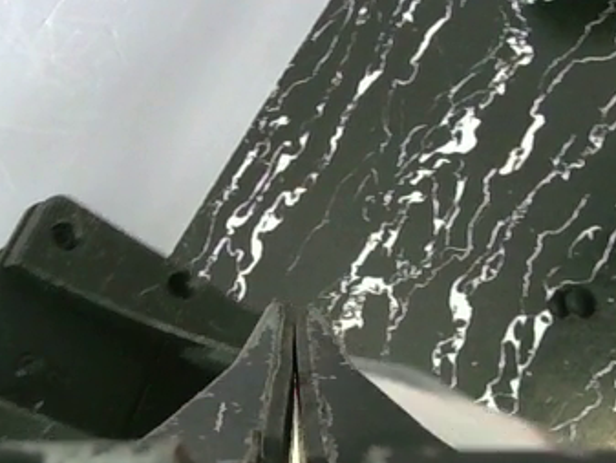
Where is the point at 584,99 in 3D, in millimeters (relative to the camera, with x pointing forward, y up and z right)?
(518, 95, 199)

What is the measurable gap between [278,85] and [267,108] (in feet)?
0.091

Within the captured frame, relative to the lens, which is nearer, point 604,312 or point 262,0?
point 604,312

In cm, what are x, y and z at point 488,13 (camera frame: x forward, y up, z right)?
(59.9, 18.2, 15.1)

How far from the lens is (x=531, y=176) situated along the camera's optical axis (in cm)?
52.3

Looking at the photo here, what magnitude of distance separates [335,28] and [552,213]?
12.46 inches

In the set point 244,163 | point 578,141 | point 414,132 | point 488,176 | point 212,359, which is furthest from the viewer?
point 244,163

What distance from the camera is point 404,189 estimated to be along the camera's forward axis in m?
0.590

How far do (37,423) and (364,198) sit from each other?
0.470 metres

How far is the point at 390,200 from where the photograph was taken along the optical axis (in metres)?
0.595

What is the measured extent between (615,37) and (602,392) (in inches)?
10.05

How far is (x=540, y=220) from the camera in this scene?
507 millimetres

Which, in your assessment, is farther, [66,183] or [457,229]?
[66,183]

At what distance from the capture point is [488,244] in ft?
1.724

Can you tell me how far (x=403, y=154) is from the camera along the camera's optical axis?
0.603 metres

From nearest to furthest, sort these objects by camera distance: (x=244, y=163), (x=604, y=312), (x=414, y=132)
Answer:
(x=604, y=312) < (x=414, y=132) < (x=244, y=163)

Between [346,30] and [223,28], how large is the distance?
0.411 feet

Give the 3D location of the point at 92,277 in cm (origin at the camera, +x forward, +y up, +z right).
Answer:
(17.8, -1.1, -5.4)

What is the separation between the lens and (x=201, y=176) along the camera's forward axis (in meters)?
0.768

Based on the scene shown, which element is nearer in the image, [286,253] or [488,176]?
[488,176]

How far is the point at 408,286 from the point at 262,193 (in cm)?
20.1

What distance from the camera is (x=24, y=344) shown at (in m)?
0.179

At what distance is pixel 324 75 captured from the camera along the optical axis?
0.698 m
